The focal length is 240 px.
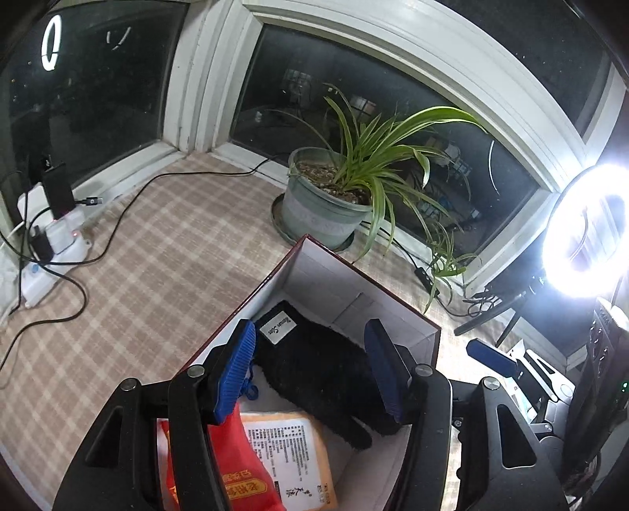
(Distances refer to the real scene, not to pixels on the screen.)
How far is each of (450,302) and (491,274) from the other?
0.122 m

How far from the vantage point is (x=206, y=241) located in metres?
0.324

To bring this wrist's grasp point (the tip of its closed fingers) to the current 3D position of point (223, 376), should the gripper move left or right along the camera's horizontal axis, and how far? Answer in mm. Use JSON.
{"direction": "left", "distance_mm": 30}

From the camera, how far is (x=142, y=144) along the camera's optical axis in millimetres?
358

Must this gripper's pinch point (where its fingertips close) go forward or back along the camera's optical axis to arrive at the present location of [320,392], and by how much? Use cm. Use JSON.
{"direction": "forward", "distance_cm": 7.3}

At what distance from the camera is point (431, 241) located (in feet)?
1.194

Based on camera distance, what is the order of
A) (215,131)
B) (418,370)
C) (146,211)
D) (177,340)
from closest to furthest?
1. (418,370)
2. (177,340)
3. (146,211)
4. (215,131)

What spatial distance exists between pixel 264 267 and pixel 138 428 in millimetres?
294

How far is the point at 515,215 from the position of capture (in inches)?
14.57

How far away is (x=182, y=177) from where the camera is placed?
390mm

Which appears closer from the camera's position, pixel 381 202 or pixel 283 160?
pixel 381 202

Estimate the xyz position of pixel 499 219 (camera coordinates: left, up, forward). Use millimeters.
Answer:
(-404, 91, 395)

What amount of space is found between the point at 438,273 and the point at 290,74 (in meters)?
0.463

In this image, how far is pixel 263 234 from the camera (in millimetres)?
375

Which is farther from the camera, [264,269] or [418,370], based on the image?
[264,269]

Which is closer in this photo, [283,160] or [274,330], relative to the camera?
[274,330]

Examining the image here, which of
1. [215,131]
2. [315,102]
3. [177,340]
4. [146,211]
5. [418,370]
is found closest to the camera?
[418,370]

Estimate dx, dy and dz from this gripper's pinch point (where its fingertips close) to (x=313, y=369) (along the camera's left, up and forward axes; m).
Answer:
(-0.004, -0.074, 0.097)

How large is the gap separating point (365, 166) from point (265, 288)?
22.7 centimetres

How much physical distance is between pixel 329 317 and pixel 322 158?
25.7 cm

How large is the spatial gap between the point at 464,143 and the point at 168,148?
1.896 feet

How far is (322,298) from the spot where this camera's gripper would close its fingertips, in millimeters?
164

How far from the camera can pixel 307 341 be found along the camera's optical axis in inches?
10.10

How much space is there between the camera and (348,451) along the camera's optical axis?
20.4 centimetres

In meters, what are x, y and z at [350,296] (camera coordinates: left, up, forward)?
(-0.046, -0.040, 0.272)

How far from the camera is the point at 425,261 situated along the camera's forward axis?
0.492 metres

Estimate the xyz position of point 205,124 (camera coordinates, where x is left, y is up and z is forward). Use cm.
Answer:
(21.6, 28.2, 40.7)
